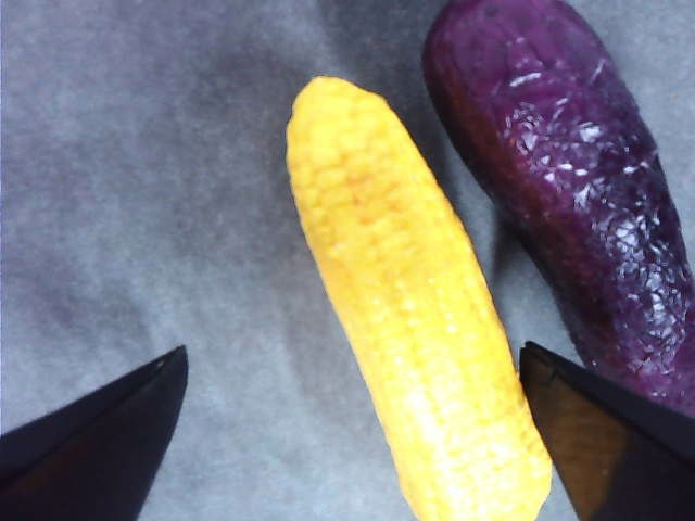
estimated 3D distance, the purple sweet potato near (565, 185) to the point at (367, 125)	47 mm
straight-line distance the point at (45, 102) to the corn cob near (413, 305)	109 mm
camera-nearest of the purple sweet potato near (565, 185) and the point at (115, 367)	the purple sweet potato near (565, 185)
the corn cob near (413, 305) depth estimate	111 mm
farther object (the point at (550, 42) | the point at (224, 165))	the point at (224, 165)
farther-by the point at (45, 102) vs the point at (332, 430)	38 mm
